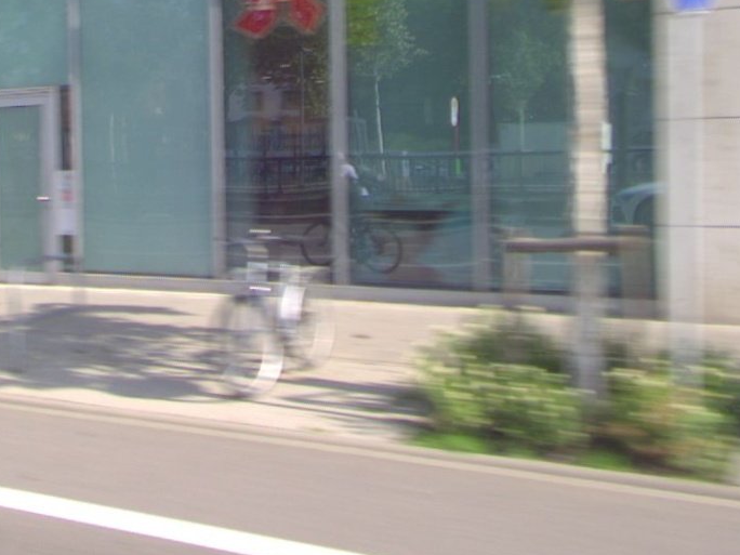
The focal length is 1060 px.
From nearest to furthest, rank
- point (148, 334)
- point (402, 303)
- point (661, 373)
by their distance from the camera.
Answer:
point (661, 373) < point (148, 334) < point (402, 303)

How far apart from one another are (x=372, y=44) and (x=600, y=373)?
82.6ft

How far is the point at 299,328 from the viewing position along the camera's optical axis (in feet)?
28.4

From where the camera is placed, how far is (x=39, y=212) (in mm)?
13004

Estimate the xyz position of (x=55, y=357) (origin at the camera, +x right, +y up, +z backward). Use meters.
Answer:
(-2.66, -0.67, -8.79)

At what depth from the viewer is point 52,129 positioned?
41.8 ft

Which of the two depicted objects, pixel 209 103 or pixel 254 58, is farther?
pixel 254 58

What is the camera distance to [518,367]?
7.52 m

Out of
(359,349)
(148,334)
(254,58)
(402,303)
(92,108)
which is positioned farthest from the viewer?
(254,58)

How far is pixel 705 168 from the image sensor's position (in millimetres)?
9972

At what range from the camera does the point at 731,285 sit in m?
10.0

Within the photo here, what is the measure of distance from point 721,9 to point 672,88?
748mm

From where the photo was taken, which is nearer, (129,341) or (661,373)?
(661,373)

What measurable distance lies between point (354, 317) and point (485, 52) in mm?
2898

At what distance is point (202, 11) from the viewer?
11866 millimetres

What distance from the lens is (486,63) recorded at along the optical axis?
35.6 ft

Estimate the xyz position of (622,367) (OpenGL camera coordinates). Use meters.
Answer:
(1.61, -0.55, -7.53)

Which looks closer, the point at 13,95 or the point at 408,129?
the point at 408,129

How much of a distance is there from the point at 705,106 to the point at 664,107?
1.06 feet

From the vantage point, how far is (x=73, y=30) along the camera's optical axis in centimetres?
1251

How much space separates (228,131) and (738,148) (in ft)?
17.2

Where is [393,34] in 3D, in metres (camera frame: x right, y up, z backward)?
(0.64, 6.95, -31.69)

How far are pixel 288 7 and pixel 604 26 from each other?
186 feet
